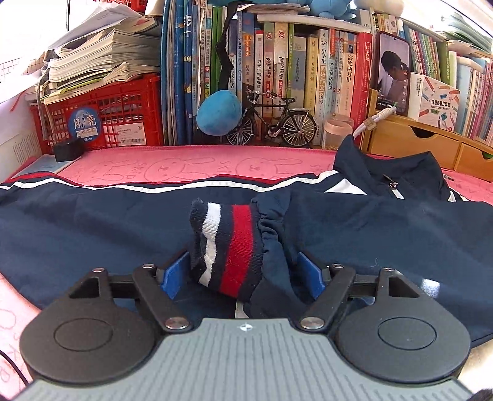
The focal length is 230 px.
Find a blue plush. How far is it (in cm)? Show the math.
Location: (219, 113)
Opposite edges: (202, 132), (236, 96)
Apparent size = sqrt((236 - 202)^2 + (132 - 96)^2) = 50 px
Physical size: about 7.7 cm
Depth = focal length * physical size / apparent size = 230 * 7.7 / 50 = 35.4 cm
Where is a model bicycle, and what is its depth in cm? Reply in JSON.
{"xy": [296, 126], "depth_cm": 38.8}
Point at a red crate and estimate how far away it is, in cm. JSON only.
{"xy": [129, 102], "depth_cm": 34.3}
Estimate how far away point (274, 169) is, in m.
0.33
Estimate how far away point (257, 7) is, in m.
0.29
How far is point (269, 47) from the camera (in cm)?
33.3
